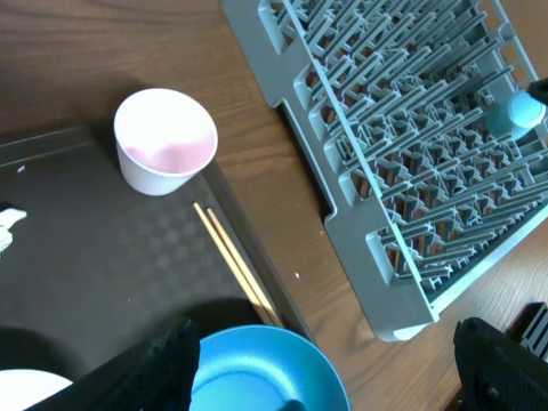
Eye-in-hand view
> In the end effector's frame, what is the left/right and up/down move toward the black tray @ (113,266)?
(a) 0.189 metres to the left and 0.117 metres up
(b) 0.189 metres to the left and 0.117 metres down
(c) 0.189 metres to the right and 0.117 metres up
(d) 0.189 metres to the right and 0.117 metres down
(b) 0.189 metres to the left and 0.117 metres down
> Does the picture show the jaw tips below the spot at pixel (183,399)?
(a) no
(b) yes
(a) no
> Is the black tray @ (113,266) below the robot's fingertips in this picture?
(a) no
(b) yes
(a) no
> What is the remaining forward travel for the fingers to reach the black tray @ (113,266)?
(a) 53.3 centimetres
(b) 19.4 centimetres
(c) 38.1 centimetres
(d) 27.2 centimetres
(b) 19.4 centimetres
